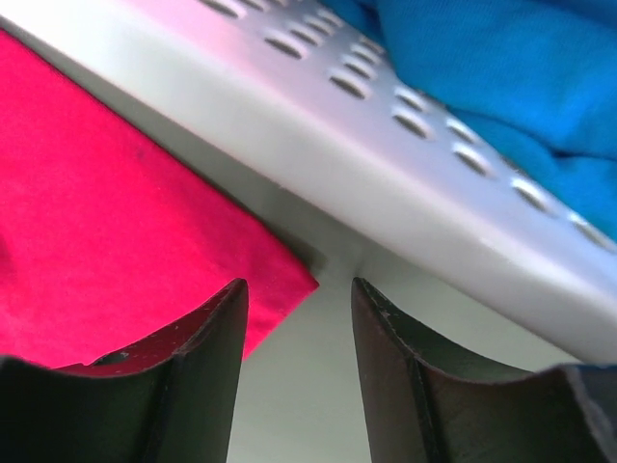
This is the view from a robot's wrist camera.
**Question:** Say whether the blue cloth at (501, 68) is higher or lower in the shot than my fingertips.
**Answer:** Higher.

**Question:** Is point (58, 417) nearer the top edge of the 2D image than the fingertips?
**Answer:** No.

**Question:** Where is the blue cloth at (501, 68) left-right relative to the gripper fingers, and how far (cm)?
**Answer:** Right 3.9 cm.

